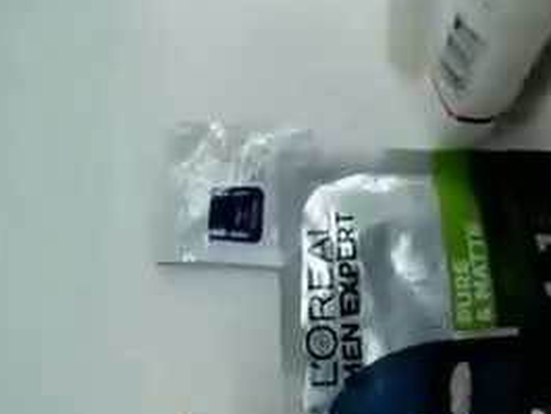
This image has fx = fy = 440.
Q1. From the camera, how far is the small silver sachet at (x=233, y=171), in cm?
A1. 18.3 cm

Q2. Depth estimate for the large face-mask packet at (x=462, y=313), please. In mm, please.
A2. 150 mm

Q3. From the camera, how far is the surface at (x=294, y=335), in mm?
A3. 156 mm

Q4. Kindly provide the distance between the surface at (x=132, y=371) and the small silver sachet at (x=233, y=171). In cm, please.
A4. 9.1 cm

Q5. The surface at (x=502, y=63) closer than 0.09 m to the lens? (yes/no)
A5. No

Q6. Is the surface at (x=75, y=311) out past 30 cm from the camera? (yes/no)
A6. No

